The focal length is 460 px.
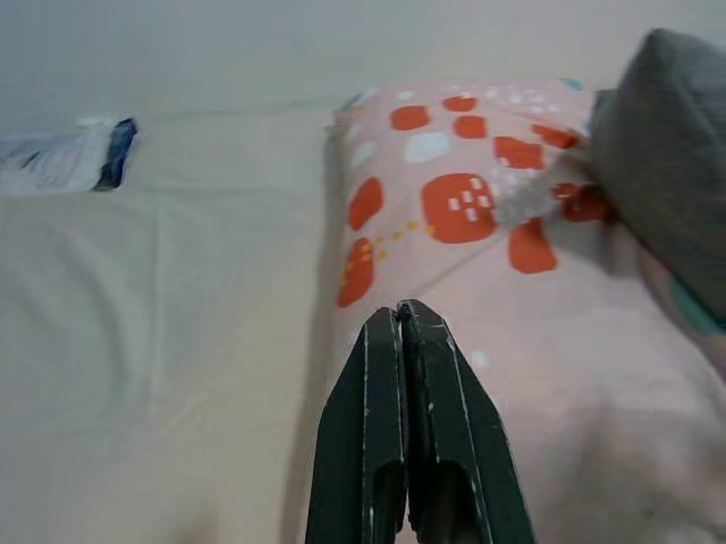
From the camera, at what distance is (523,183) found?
0.414m

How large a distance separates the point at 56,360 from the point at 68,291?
0.107 m

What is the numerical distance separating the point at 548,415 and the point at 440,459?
25.9 centimetres

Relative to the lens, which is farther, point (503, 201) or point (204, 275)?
point (204, 275)

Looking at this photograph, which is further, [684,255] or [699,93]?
[684,255]

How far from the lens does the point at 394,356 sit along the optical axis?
82 mm

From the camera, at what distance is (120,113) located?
0.816 metres

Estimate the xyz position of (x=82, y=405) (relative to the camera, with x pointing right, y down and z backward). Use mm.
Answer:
(-280, 131, -447)

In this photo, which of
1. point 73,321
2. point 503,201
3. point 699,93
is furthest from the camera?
point 73,321

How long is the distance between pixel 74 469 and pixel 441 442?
45.7 cm

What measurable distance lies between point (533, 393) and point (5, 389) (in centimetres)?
50.4

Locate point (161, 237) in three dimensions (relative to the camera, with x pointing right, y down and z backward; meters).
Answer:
(-0.279, -0.046, -0.620)

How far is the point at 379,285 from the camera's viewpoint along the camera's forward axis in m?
0.364

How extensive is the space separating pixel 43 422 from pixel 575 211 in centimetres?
52.2

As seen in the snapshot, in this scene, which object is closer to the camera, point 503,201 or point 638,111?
point 638,111

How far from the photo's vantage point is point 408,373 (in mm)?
83

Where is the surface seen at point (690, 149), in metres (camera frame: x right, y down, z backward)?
(0.185, -0.071, -0.264)

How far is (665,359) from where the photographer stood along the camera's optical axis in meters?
0.310

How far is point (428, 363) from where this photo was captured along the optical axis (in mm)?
77

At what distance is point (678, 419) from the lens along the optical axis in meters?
0.295

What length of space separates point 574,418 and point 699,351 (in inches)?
4.27

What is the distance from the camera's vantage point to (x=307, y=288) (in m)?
0.533

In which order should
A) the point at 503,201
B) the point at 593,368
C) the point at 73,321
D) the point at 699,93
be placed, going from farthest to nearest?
the point at 73,321, the point at 503,201, the point at 593,368, the point at 699,93
